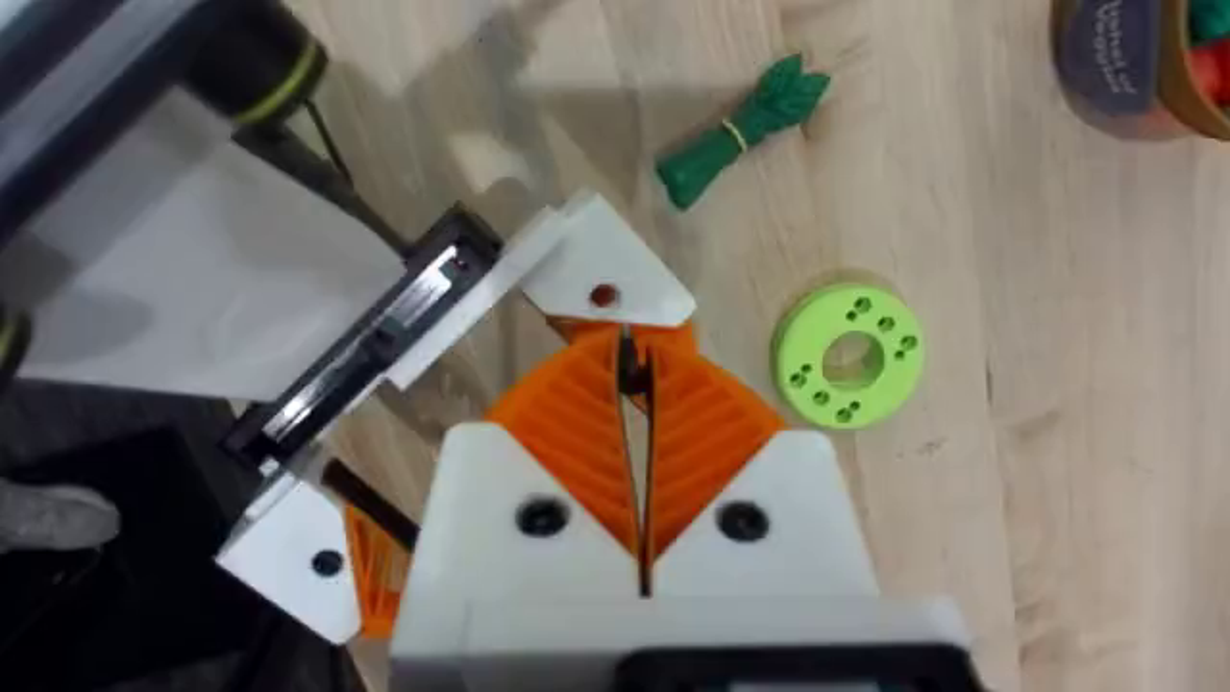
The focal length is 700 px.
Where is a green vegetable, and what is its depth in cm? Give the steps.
Position in the image: (740, 125)
Endpoints: (665, 192), (815, 71)
Span in pixels = √((815 - 665)² + (192 - 71)²) = 193 px
Physical span ≈ 9.8 cm
Distance from the camera = focal length × physical span / span in pixels = 700 × 9.8 / 193 = 35.5 cm
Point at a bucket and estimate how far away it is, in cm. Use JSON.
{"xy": [1134, 56], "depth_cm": 32.9}
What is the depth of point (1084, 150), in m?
0.411
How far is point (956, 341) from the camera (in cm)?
44.0
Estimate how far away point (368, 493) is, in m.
0.256
